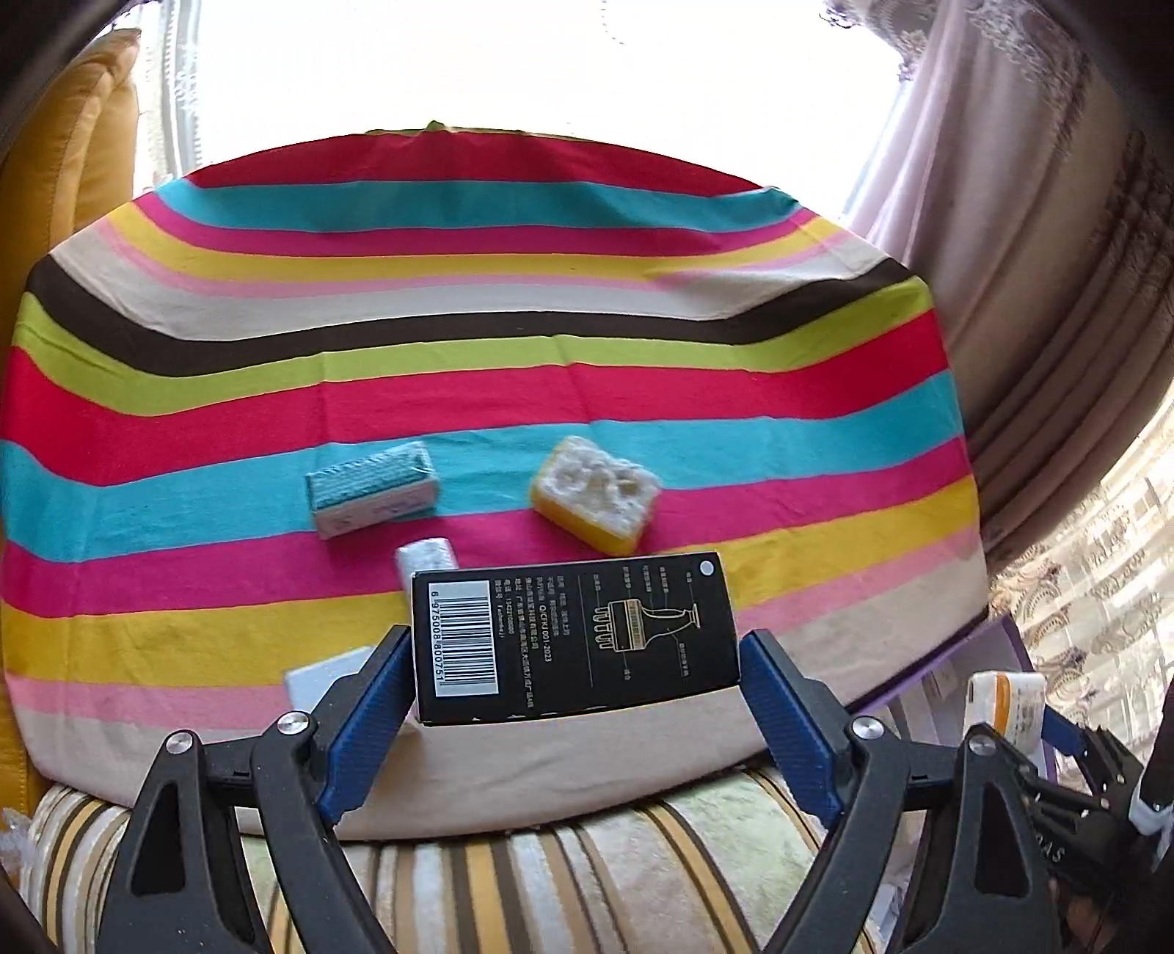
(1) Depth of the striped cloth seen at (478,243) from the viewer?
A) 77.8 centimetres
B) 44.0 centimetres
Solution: B) 44.0 centimetres
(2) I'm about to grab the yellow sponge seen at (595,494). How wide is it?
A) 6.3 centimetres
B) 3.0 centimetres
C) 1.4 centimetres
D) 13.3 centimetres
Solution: A) 6.3 centimetres
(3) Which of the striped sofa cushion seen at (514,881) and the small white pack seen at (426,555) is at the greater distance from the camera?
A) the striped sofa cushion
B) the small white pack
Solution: B) the small white pack
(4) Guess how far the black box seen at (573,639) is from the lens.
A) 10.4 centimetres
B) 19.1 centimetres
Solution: A) 10.4 centimetres
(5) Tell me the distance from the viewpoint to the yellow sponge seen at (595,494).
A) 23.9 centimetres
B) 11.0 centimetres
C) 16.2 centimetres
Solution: A) 23.9 centimetres
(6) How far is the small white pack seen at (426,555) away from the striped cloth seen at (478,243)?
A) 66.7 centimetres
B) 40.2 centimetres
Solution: B) 40.2 centimetres
